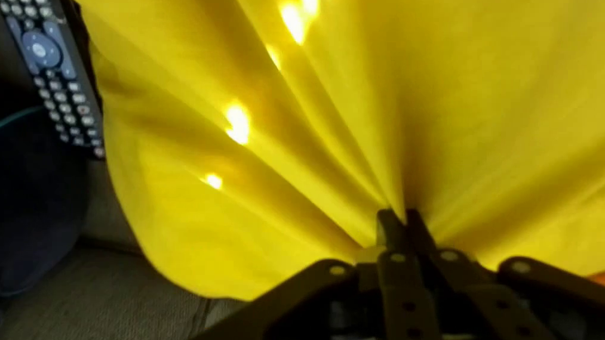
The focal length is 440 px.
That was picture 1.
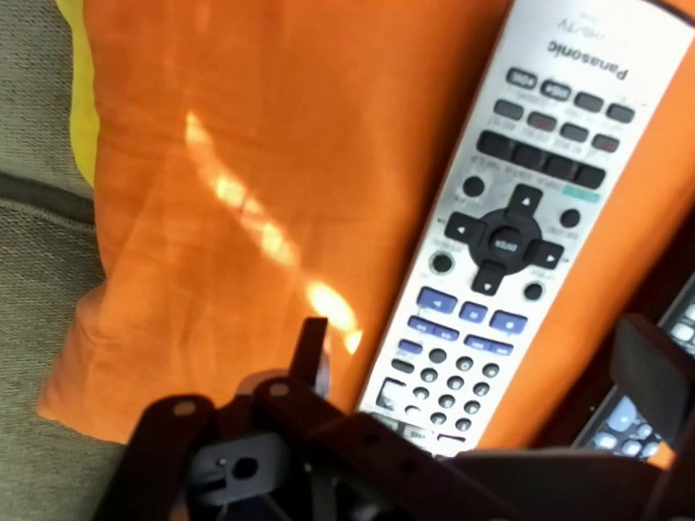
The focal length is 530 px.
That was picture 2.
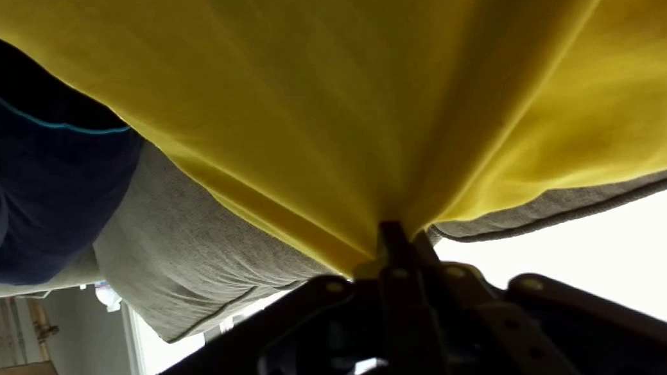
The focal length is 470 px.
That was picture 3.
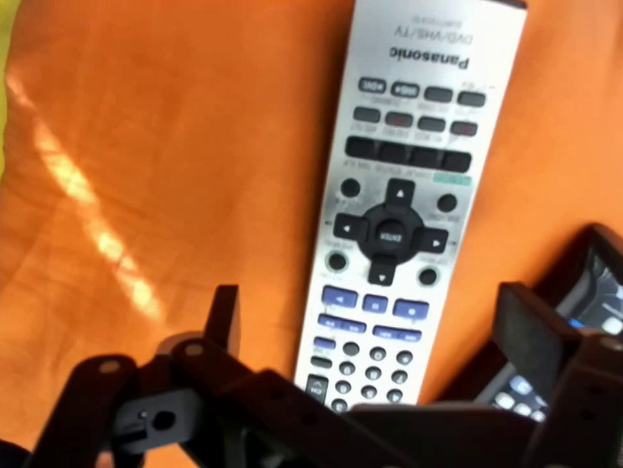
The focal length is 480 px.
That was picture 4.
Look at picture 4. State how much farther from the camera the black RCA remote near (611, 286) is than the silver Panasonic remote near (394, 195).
approx. 3.5 cm
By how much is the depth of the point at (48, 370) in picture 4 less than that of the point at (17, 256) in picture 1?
15.2 cm
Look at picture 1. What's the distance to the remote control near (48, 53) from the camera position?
approx. 32.0 cm
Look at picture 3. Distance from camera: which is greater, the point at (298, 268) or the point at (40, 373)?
the point at (40, 373)
